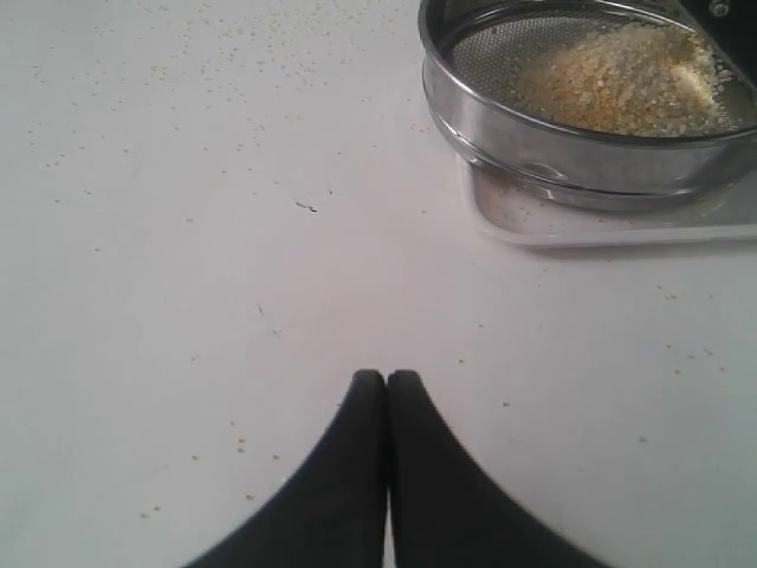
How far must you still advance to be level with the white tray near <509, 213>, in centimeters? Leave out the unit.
19.5
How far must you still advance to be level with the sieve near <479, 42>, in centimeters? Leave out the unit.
30.9
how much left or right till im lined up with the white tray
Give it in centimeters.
right by 6.8
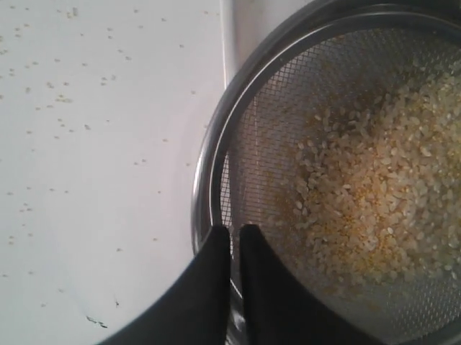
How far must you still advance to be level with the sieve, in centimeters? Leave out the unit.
10.0
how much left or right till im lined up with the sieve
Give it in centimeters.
right by 5.6
